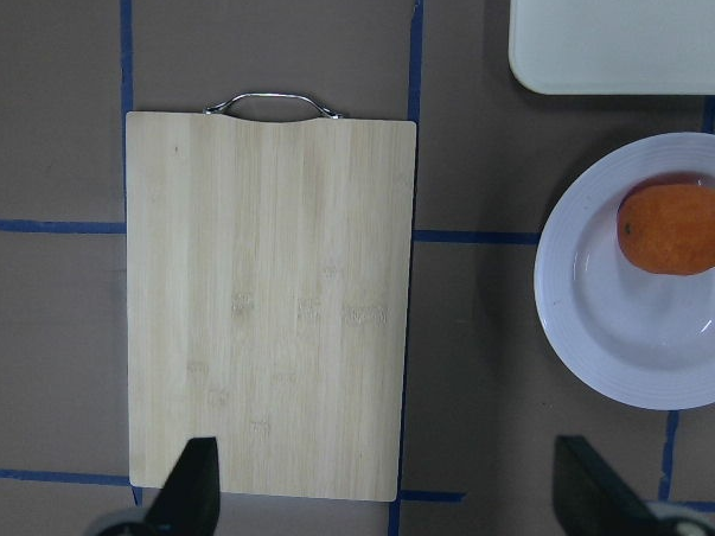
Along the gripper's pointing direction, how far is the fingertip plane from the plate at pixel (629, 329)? 300 mm.
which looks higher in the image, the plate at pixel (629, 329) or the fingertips The plate at pixel (629, 329).
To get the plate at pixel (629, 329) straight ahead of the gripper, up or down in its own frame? Down.
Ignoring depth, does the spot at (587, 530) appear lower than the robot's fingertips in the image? Yes.
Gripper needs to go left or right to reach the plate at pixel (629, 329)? Right.
